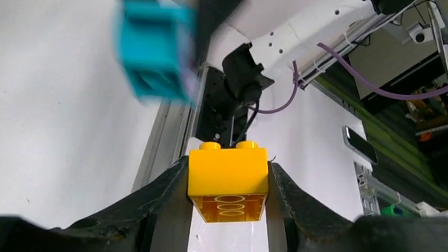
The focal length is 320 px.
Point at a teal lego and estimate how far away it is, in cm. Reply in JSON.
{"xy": [156, 29], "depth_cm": 16.1}
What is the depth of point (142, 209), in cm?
8.7
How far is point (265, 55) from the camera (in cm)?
52.4
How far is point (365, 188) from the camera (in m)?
0.863
